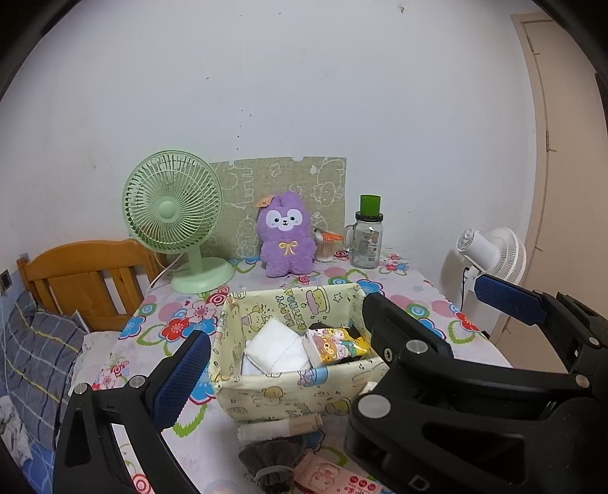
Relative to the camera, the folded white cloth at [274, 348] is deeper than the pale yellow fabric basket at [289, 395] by 8.9cm.
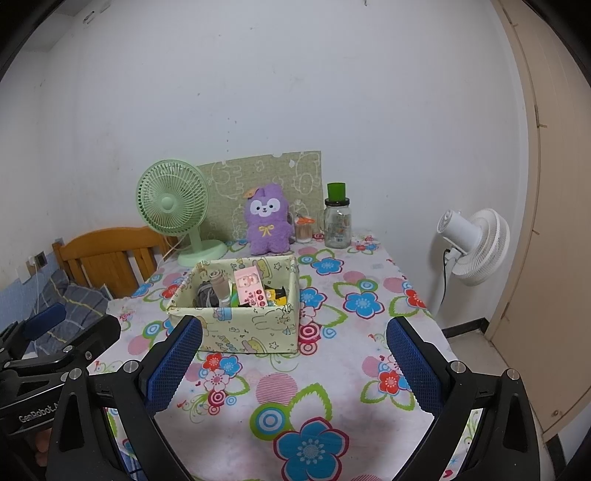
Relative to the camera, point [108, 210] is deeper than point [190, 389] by 47.1cm.
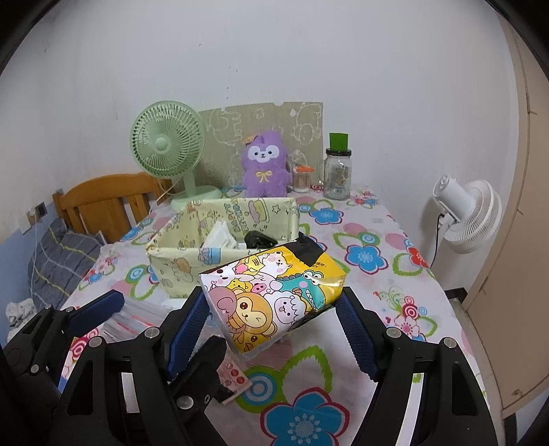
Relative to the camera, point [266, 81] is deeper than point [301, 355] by 32.4cm.
